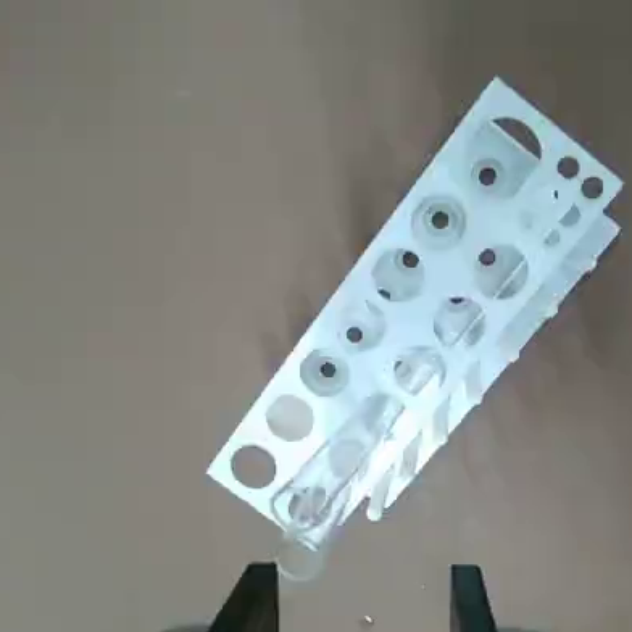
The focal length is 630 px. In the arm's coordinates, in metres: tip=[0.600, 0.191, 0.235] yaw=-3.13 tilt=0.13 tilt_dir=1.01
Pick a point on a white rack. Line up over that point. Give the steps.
White rack: pixel (415, 302)
Spot straight below the gripper: (408, 428)
Offset right in the image ≈ 0.003 m
Offset up in the image ≈ 0.060 m
Image right, in the arm's axes = (cos(yaw), sin(yaw)) = (cos(-3.13), sin(-3.13)) = (-1.000, -0.012)
Image up, in the arm's axes = (-sin(yaw), cos(yaw)) = (0.012, -1.000)
Move = offset right * image right + offset up * image up = 0.003 * (-1.000, -0.012) + 0.060 * (0.012, -1.000) = (-0.002, -0.060) m
Target = tip + move = (0.600, 0.191) + (-0.002, -0.060) = (0.598, 0.131) m
Length of the move = sqrt((-0.002)^2 + (-0.060)^2) = 0.060 m
Lined up before the move (within 0.02 m)? 0.060 >= 0.02, so no
